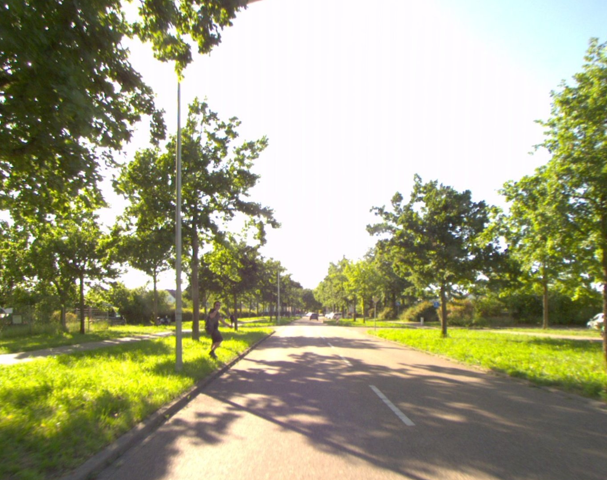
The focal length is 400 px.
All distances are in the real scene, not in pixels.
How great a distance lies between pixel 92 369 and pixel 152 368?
1596 millimetres

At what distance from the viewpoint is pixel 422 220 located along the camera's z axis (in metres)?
25.4

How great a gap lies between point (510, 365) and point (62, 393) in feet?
38.6

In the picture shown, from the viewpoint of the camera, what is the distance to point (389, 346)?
21087mm

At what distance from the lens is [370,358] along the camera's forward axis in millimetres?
15111

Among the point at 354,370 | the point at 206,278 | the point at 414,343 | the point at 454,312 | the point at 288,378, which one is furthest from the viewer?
the point at 454,312

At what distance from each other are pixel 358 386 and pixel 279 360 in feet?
16.8

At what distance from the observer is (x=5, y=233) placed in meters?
33.6

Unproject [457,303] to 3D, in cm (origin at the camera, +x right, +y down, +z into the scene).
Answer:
(1849, 772, 4853)

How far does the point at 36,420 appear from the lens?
528cm

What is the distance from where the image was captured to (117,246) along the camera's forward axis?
623 inches

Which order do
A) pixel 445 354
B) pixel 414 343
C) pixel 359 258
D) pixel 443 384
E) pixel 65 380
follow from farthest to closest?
pixel 359 258 > pixel 414 343 > pixel 445 354 > pixel 443 384 > pixel 65 380

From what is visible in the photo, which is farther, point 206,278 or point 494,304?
point 494,304

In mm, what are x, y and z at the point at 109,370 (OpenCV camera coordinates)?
(-4525, 3024, 8904)

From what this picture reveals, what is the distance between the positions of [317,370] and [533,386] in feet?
18.4

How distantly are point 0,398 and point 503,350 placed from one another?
17019mm

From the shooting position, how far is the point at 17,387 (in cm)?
738

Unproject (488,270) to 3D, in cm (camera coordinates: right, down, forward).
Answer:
(987, 172, 2193)

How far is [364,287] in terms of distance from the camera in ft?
157

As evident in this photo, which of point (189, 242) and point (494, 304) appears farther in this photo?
point (494, 304)

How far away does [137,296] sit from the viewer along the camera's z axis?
5491 centimetres

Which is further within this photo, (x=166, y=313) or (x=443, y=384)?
(x=166, y=313)

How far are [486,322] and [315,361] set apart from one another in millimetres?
34234
